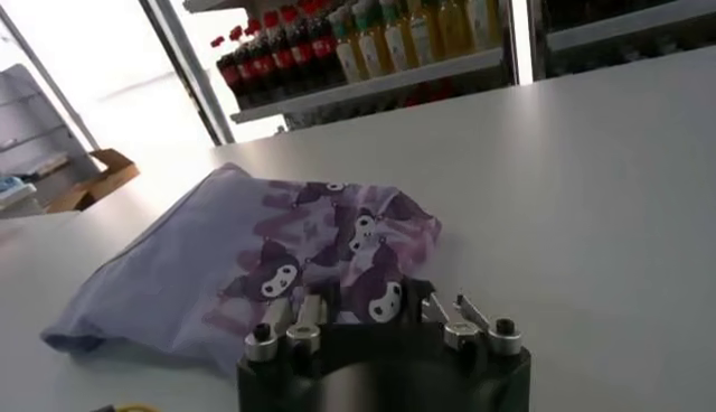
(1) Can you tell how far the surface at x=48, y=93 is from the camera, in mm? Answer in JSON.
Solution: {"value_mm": 2453}
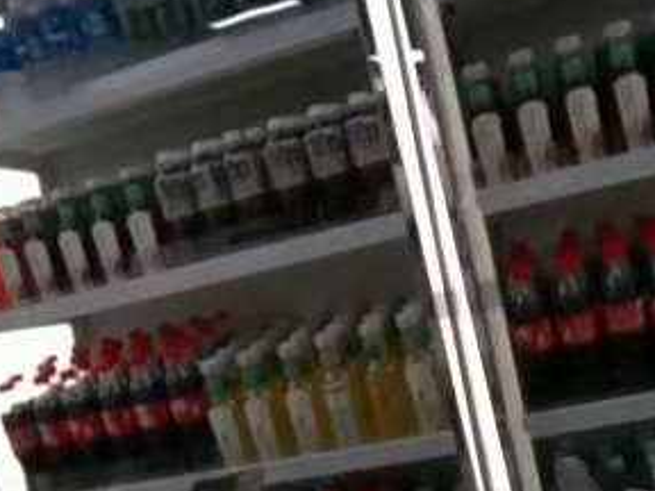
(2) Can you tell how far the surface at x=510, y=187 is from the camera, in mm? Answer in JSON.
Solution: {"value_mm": 1130}
